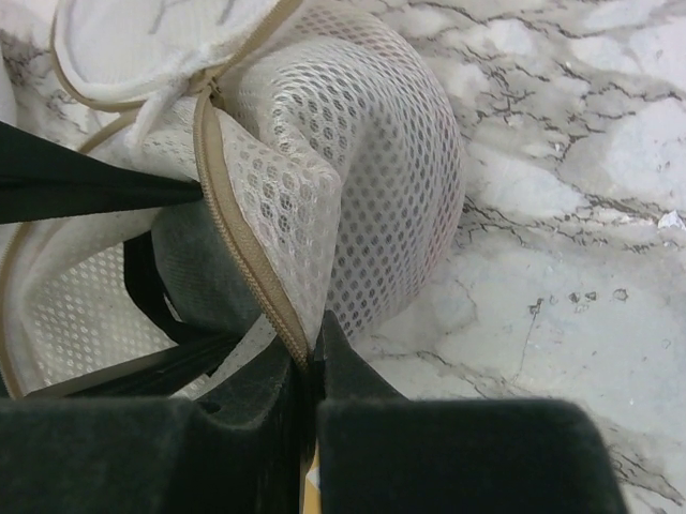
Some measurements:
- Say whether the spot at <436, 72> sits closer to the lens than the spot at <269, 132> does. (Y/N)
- N
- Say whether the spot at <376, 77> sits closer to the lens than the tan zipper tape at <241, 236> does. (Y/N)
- N
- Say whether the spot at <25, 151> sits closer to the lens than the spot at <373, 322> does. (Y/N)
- Y
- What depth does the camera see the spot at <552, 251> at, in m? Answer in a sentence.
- The scene depth at the spot at <552, 251> is 0.216 m.
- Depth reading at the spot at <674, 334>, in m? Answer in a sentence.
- Relative to the camera, the spot at <674, 334> sits at a depth of 0.205 m.
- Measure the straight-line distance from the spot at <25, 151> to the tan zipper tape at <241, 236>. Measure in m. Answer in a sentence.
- The distance of the spot at <25, 151> from the tan zipper tape at <241, 236> is about 0.058 m.
